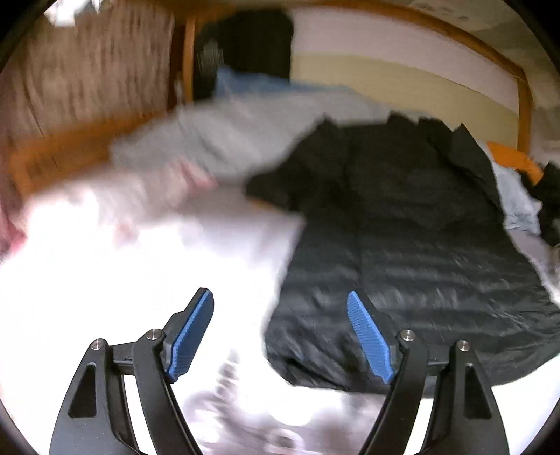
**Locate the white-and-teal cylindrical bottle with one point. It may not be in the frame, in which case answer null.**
null

**How far away from the viewer does the spot at [306, 406] sit?**
121 mm.

**At which pixel can you see the bed, and how far away, in millimeters? It may not be in the frame, in which case answer null.**
[140, 279], 231 mm

**Along the viewing direction, how far away is the spot at [199, 152]?**
596 mm.

